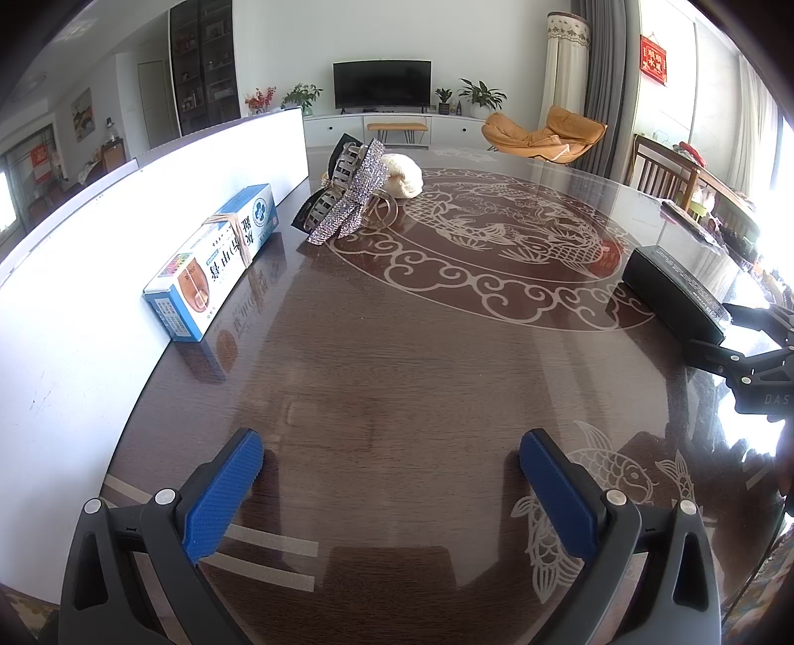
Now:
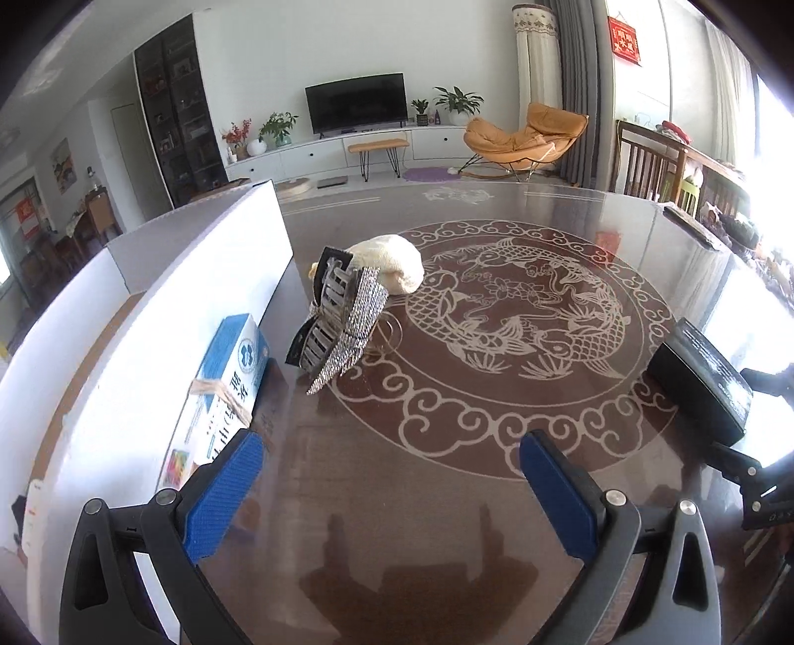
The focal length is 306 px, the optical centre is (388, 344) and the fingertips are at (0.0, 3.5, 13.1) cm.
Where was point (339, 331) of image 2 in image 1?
[345, 192]
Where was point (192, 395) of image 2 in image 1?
[206, 224]
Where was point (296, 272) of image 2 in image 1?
[308, 187]
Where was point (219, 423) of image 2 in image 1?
[224, 245]
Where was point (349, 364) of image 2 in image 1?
[348, 224]
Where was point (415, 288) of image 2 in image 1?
[413, 195]
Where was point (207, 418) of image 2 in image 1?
[216, 234]
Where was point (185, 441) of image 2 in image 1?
[190, 248]
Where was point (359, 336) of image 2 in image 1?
[362, 194]
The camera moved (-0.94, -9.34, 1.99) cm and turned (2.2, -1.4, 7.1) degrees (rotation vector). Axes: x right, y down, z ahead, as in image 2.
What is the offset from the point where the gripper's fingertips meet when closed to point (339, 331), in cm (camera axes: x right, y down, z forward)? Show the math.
In image 1: (345, 192)
Lens distortion: too large to triangulate
Estimated depth ≈ 19.3 cm
Right of the camera = (x − centre x) × depth ÷ focal length = (339 − 388) × 19.3 ÷ 306 = -3.1 cm
Down from the camera = (y − centre y) × depth ÷ focal length = (331 − 344) × 19.3 ÷ 306 = -0.8 cm
Offset = (right, down, depth) − fingertips = (-3.1, -0.8, 19.3) − (0.0, 3.5, 13.1) = (-3.1, -4.3, 6.2) cm
Would closing now pinch that exact spot? no
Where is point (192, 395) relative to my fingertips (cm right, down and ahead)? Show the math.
In image 1: (206, 224)
Lens distortion: too large to triangulate
Estimated depth ≈ 15.9 cm
Right of the camera ≈ -12.1 cm
Down from the camera ≈ 3.2 cm
Offset = (right, down, depth) − fingertips = (-12.1, 3.2, 15.9) − (0.0, 3.5, 13.1) = (-12.1, -0.3, 2.8) cm
Would closing now pinch that exact spot? no
